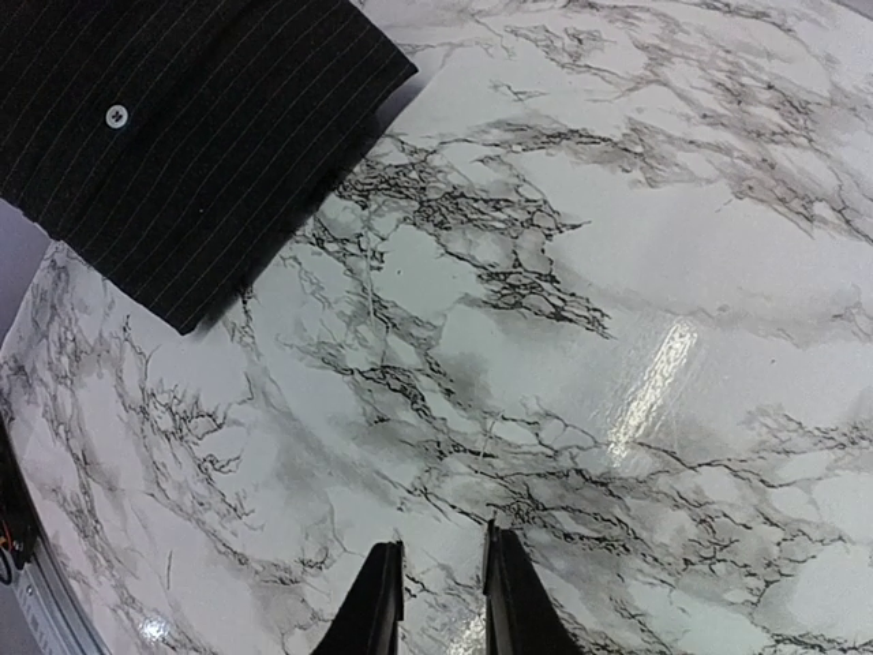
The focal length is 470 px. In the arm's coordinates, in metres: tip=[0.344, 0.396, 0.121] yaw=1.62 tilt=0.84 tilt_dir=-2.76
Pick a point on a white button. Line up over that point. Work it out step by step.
White button: pixel (116, 116)
Spot straight below the gripper: (512, 518)
Gap right in the picture: about -0.149 m
Gap up in the picture: about 0.171 m
Picture right, in the arm's axes = (cos(yaw), sin(yaw)) = (cos(1.62), sin(1.62)) = (-0.049, 0.999)
Picture up, in the arm's axes = (-sin(yaw), cos(yaw)) = (-0.999, -0.049)
Move = gap right * picture right + gap up * picture up = -0.149 * (-0.049, 0.999) + 0.171 * (-0.999, -0.049) = (-0.164, -0.157) m
Target = tip + move = (0.344, 0.396) + (-0.164, -0.157) = (0.180, 0.239) m
Distance to move = sqrt((-0.164)^2 + (-0.157)^2) = 0.227 m
Lined up before moving (within 0.02 m)? 0.227 >= 0.02, so no
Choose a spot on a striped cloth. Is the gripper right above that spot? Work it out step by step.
Striped cloth: pixel (247, 96)
Spot straight below the gripper: (512, 518)
Gap right in the picture: about -0.106 m
Gap up in the picture: about 0.200 m
Picture right, in the arm's axes = (cos(yaw), sin(yaw)) = (cos(1.62), sin(1.62)) = (-0.049, 0.999)
Picture up, in the arm's axes = (-sin(yaw), cos(yaw)) = (-0.999, -0.049)
Move = gap right * picture right + gap up * picture up = -0.106 * (-0.049, 0.999) + 0.200 * (-0.999, -0.049) = (-0.195, -0.116) m
Target = tip + move = (0.344, 0.396) + (-0.195, -0.116) = (0.149, 0.280) m
Distance to move = sqrt((-0.195)^2 + (-0.116)^2) = 0.227 m
Lined up (within 0.02 m)? 0.227 >= 0.02, so no
